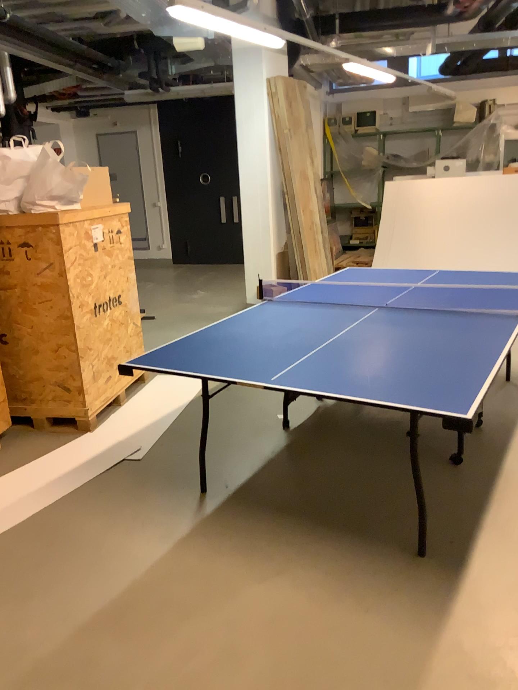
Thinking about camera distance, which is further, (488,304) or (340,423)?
(340,423)

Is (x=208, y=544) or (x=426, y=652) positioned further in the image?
(x=208, y=544)

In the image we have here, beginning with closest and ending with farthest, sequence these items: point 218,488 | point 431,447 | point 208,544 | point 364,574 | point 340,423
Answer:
point 364,574 < point 208,544 < point 218,488 < point 431,447 < point 340,423

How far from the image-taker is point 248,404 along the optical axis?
398 cm

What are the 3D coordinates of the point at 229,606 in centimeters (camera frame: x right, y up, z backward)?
(-11, -99, -211)

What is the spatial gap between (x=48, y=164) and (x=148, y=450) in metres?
1.78

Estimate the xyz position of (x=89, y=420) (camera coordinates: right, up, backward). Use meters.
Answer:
(-1.11, -0.55, -3.75)

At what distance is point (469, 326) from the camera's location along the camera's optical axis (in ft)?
9.10

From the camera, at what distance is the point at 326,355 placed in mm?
2475

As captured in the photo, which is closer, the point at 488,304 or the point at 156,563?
the point at 156,563

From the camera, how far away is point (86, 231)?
3.61 meters

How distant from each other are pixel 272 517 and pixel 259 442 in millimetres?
817

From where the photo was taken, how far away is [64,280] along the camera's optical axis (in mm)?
3391

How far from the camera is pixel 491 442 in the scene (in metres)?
3.14

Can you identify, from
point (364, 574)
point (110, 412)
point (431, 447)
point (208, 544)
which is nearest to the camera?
point (364, 574)

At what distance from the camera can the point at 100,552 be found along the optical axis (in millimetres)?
2451

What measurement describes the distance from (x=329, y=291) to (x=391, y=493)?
1.38 metres

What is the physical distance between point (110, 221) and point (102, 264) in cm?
30

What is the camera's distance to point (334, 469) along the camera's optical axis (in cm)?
304

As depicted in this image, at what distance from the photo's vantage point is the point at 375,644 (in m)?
1.91

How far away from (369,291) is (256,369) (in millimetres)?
1432

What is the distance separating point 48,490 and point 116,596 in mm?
959

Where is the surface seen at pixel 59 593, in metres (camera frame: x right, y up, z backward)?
(-0.77, -0.99, -2.22)
